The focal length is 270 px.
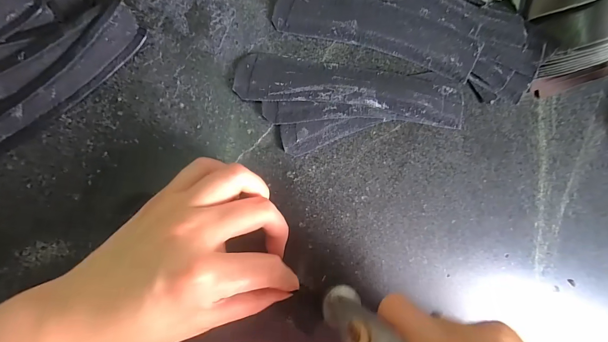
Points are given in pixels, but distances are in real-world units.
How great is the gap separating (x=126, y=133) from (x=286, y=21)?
144mm

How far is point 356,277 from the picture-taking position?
0.22m

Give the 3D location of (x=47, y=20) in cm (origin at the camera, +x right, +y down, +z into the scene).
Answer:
(-16.8, -9.8, 17.8)

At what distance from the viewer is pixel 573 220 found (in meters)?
0.26

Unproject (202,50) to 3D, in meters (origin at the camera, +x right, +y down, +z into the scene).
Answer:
(-0.075, -0.089, 0.203)

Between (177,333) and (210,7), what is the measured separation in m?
0.22

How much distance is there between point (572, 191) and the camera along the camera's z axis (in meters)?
0.26

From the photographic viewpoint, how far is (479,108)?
24.5cm

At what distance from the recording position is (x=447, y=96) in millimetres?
234

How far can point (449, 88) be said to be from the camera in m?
0.23

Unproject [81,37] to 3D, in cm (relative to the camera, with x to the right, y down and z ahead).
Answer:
(-14.6, -8.7, 17.9)

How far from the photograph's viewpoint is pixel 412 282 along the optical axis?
226mm

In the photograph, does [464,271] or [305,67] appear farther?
[464,271]

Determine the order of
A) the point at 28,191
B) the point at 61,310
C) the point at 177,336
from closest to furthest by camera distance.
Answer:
the point at 61,310 → the point at 177,336 → the point at 28,191

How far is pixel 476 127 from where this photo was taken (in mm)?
244

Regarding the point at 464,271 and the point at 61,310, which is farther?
the point at 464,271

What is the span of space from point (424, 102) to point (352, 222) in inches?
4.59

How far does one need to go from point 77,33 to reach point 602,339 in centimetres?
70.6

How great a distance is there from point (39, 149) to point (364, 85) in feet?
0.77

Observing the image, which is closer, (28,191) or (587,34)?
(28,191)

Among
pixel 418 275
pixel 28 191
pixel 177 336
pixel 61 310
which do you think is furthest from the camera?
pixel 418 275

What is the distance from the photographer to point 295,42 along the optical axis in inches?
8.51

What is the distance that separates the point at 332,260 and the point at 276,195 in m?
0.07
